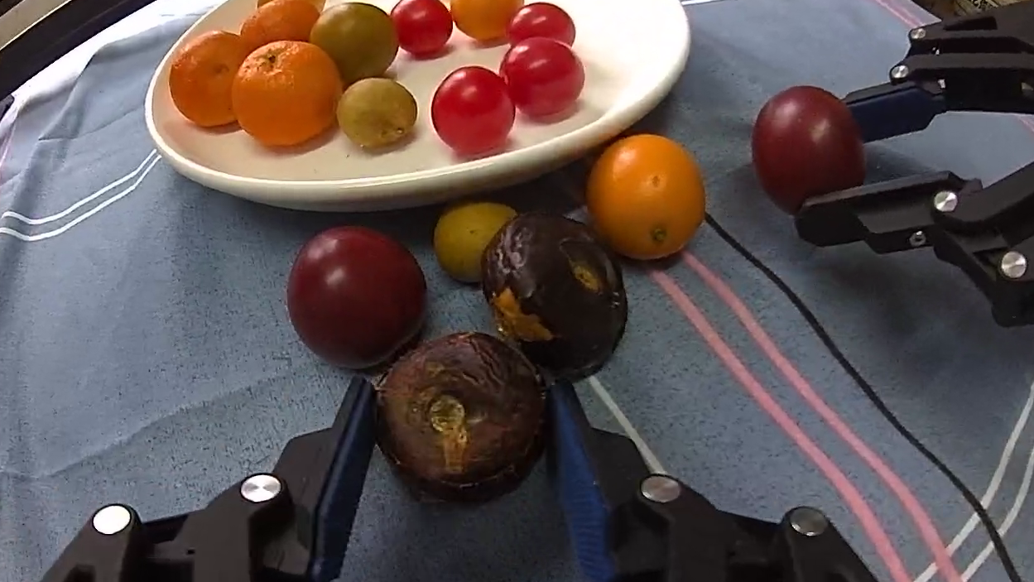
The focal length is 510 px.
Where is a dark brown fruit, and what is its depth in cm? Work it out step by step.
Position in the image: (464, 401)
Endpoints: (380, 416), (542, 416)
Size in the image = 542 - 380 = 162 px
Actual size ≈ 3.6 cm
Depth = focal length · actual size / size in the image = 510 · 3.6 / 162 = 11.3 cm
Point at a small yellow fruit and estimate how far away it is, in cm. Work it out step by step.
Position in the image: (468, 225)
Endpoints: (446, 272), (485, 202)
Size in the image = √((485 - 446)² + (272 - 202)²) = 80 px
Actual size ≈ 2.3 cm
Depth = focal length · actual size / size in the image = 510 · 2.3 / 80 = 14.7 cm
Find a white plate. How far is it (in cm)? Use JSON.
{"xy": [633, 38], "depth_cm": 21.2}
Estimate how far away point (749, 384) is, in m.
0.126
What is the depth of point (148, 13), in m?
0.367
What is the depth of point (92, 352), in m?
0.153
